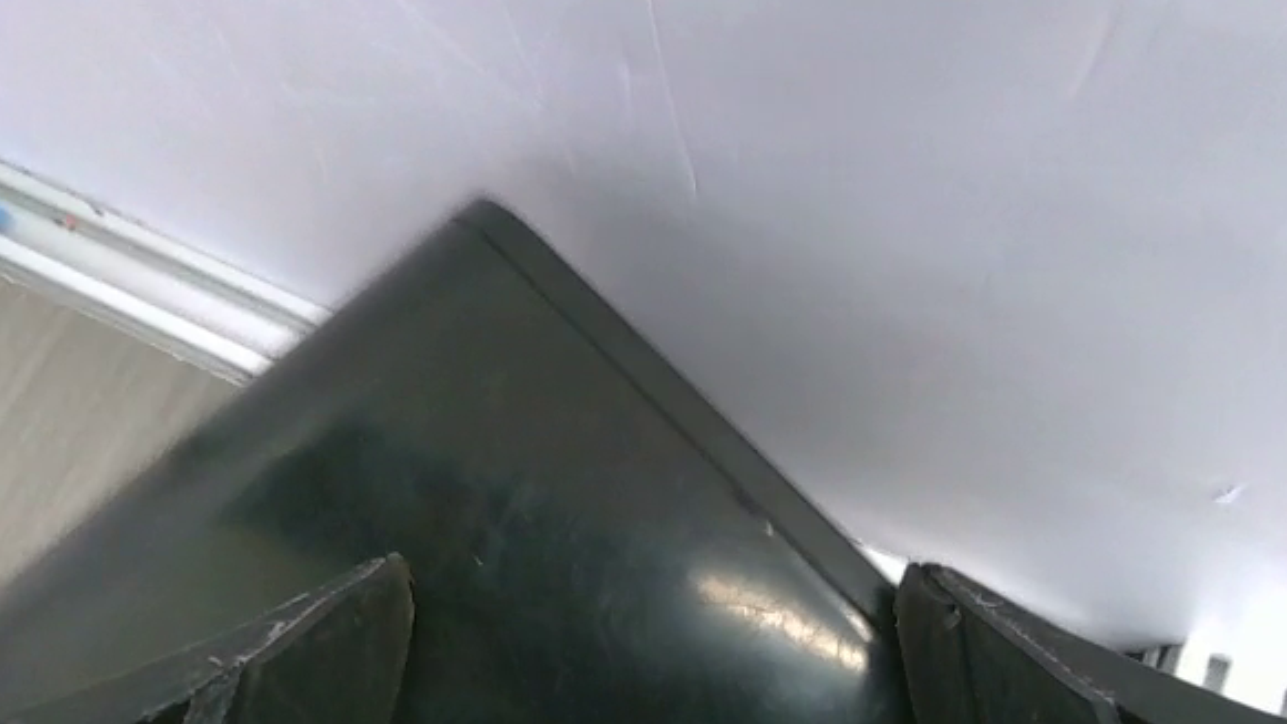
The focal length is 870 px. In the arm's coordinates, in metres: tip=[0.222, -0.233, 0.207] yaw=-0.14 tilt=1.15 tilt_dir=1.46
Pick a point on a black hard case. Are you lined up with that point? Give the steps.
Black hard case: at (623, 707)
Spot straight below the gripper: (657, 590)
Error right in the image: about -0.005 m
Error up in the image: about -0.020 m
Image right, in the arm's axes = (cos(yaw), sin(yaw)) = (cos(-0.14), sin(-0.14)) = (0.990, -0.140)
Image up, in the arm's axes = (-sin(yaw), cos(yaw)) = (0.140, 0.990)
Move = error right * image right + error up * image up = -0.005 * (0.990, -0.140) + (-0.020) * (0.140, 0.990) = (-0.008, -0.019) m
Target = tip + move = (0.222, -0.233) + (-0.008, -0.019) = (0.214, -0.252) m
Length of the move = sqrt((-0.008)^2 + (-0.019)^2) = 0.021 m
Lined up (within 0.02 m)? 0.021 >= 0.02, so no
